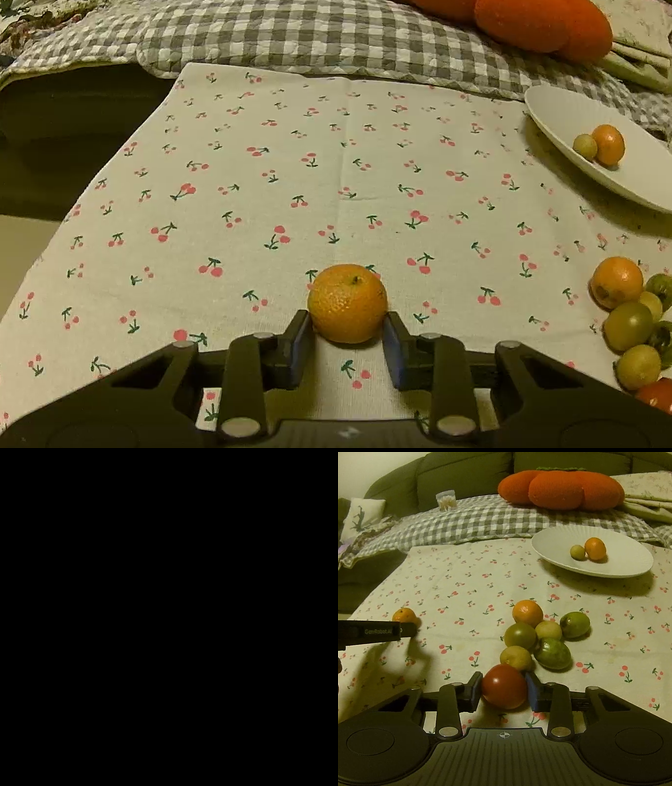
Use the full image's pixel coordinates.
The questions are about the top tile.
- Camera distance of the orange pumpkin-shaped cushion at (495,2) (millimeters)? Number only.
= 330
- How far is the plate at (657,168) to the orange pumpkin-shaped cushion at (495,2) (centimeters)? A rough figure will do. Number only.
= 26
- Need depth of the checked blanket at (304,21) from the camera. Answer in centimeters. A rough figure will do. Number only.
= 36
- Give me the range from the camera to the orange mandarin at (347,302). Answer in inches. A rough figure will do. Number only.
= 6
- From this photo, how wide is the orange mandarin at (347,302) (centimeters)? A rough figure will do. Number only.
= 3
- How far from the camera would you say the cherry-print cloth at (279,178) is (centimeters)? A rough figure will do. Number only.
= 24
